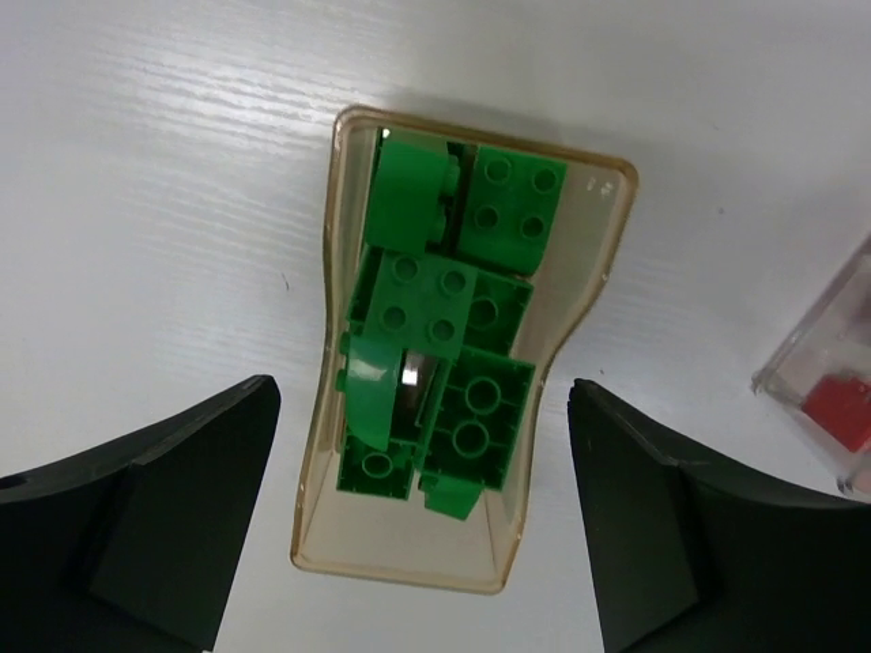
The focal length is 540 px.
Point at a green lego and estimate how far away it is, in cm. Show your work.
Position in the image: (512, 197)
Endpoints: (494, 267), (524, 153)
Apparent size = √((524 − 494)² + (267 − 153)²) = 118 px
Real size ≈ 4.0 cm
Depth = focal length × real size / apparent size = 540 × 4.0 / 118 = 18.3 cm
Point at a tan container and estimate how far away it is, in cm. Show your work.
Position in the image: (364, 551)
Endpoints: (428, 586), (488, 134)
Apparent size = √((488 − 428)² + (586 − 134)²) = 456 px
Real size ≈ 16.5 cm
Depth = focal length × real size / apparent size = 540 × 16.5 / 456 = 19.5 cm
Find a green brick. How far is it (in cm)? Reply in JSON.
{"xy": [500, 299], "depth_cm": 19.5}
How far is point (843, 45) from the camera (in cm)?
18.2
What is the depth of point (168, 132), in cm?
19.4
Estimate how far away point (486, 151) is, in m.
0.175
